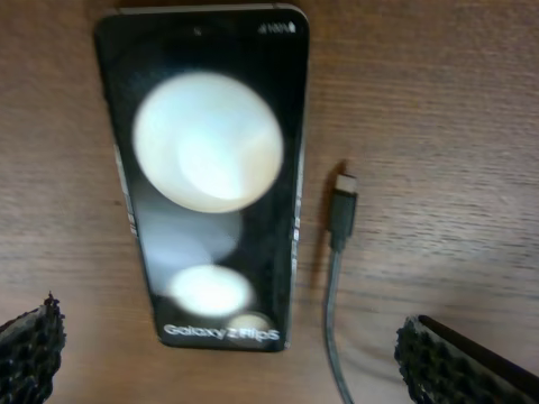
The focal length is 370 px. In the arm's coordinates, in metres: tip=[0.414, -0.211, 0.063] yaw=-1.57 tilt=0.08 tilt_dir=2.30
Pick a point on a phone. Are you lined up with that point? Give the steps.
Phone: pixel (204, 65)
Going straight down, the gripper lands at: (245, 210)
Gap right in the image ≈ -0.015 m
Gap up in the image ≈ 0.056 m
Image right, in the arm's axes = (cos(yaw), sin(yaw)) = (cos(-1.57), sin(-1.57)) = (0.001, -1.000)
Image up, in the arm's axes = (-sin(yaw), cos(yaw)) = (1.000, 0.001)
Move = gap right × image right + gap up × image up = -0.015 × (0.001, -1.000) + 0.056 × (1.000, 0.001) = (0.056, 0.015) m
New position = tip + move = (0.414, -0.211) + (0.056, 0.015) = (0.470, -0.196) m
Distance to move = √(0.056² + 0.015²) = 0.058 m
Lined up (within 0.02 m)? 0.058 ≥ 0.02, so no
